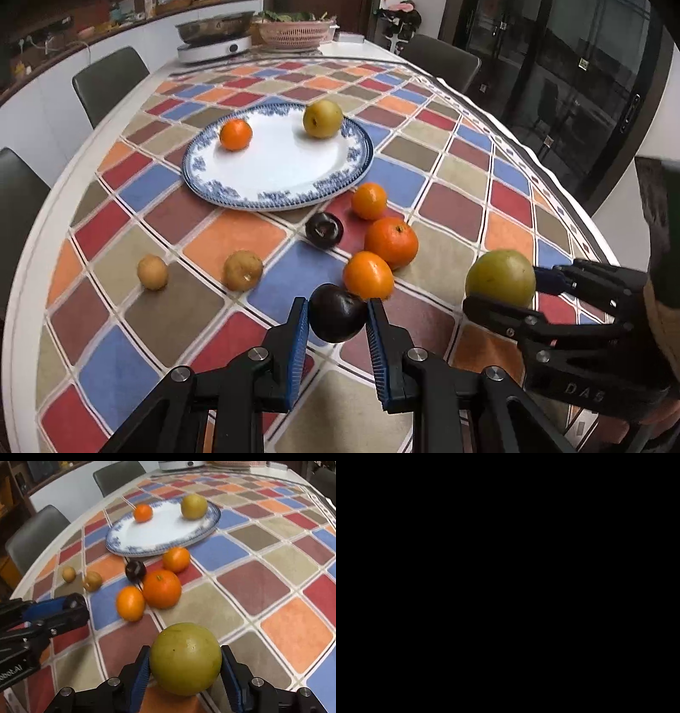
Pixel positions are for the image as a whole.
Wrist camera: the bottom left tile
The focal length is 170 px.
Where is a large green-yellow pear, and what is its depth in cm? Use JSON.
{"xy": [185, 662], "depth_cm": 8.3}
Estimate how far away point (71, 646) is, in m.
0.17
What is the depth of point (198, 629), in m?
0.09
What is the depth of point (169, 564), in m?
0.20
